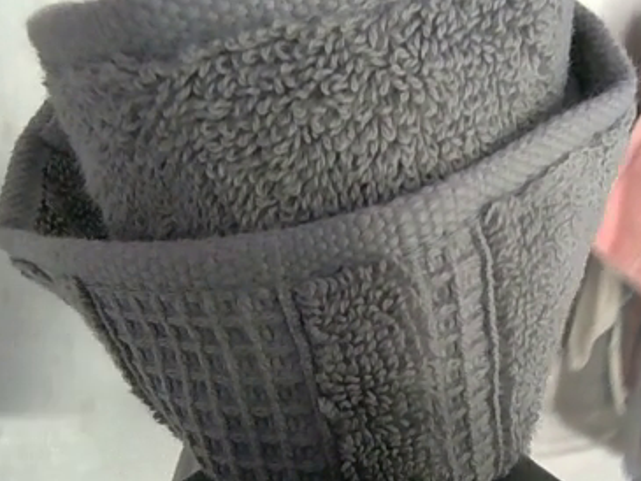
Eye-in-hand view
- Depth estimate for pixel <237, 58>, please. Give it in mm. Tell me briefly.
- Roughly 65 mm from the viewpoint.
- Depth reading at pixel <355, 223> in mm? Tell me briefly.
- 67 mm or so.
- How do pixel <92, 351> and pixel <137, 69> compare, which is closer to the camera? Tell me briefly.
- Pixel <137, 69>, it seems.
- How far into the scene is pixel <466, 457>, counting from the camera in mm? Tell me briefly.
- Estimated at 84 mm.
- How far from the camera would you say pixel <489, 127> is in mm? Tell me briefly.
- Around 73 mm.
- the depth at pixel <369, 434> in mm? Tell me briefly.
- Looks like 78 mm.
